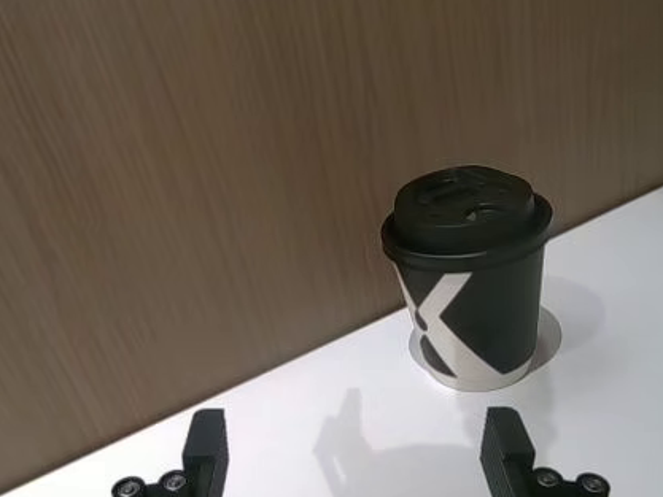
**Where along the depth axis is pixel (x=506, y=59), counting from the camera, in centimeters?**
42.5 cm.

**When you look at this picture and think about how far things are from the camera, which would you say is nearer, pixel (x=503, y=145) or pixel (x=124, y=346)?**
Pixel (x=124, y=346).

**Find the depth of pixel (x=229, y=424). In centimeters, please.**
36.9 cm.

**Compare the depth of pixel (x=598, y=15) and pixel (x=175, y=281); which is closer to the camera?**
Pixel (x=175, y=281).

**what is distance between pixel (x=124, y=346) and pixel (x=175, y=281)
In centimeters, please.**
4.8 cm.

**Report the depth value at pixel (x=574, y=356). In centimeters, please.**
35.8 cm.

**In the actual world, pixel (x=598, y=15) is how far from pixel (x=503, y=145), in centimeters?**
11.3 cm.

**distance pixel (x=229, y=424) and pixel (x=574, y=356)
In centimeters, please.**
20.7 cm.

